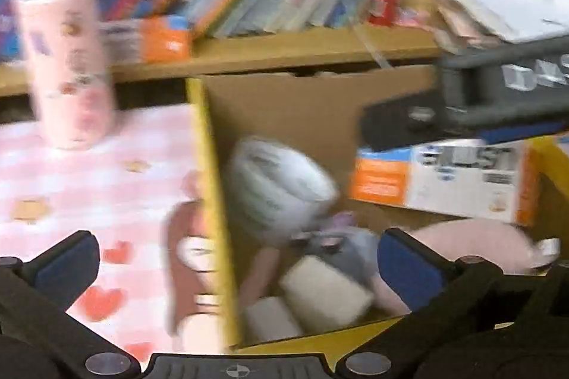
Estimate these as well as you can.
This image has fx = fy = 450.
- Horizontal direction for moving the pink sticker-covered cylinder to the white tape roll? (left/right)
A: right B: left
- A
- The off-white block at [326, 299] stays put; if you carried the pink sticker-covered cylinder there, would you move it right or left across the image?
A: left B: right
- B
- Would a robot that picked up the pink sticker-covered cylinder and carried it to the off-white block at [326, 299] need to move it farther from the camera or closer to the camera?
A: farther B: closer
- B
